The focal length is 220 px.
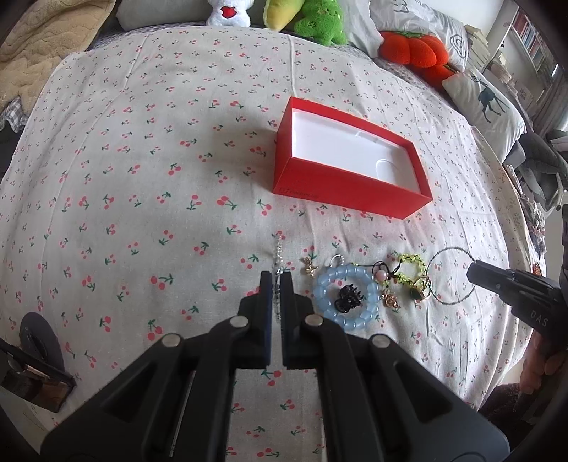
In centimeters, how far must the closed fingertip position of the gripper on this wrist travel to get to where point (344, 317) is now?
9.1

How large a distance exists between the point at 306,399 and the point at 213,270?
0.435ft

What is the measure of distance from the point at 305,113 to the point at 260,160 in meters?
0.073

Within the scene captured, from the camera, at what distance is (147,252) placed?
160mm

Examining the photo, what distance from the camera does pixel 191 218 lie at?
180 mm

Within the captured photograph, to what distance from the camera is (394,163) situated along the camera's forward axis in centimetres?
24.0

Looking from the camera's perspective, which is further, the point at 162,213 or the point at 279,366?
the point at 162,213

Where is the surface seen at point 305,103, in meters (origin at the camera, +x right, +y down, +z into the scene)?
(0.034, -0.131, 0.211)

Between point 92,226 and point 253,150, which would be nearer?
point 92,226

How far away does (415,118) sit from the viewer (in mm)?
378

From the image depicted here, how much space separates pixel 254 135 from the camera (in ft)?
0.798

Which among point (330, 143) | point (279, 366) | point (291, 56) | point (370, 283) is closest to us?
point (279, 366)

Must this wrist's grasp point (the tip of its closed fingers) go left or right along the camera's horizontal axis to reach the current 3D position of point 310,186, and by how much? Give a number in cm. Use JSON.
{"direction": "right", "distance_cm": 3.5}

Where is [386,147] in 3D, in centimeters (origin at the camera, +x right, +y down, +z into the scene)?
(14.6, -9.9, 24.4)

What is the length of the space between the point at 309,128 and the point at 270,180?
0.234ft

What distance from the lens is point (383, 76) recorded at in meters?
0.384

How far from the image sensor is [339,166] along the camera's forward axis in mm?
210

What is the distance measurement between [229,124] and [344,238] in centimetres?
18.7

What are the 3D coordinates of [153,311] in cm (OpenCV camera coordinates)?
(-9.5, 6.9, 14.3)

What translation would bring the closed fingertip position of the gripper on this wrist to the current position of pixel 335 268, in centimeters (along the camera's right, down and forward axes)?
(5.7, 0.7, 6.6)

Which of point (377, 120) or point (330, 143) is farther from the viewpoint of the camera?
point (377, 120)

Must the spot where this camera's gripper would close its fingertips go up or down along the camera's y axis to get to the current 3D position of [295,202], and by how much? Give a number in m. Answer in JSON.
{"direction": "up", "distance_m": 0.056}

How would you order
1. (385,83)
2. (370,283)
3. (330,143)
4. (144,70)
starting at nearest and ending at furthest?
1. (370,283)
2. (330,143)
3. (144,70)
4. (385,83)

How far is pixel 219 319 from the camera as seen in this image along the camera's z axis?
15.4 centimetres

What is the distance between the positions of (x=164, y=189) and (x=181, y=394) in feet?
0.578

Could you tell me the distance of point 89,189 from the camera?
0.168 meters

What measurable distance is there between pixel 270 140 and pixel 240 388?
0.252 metres
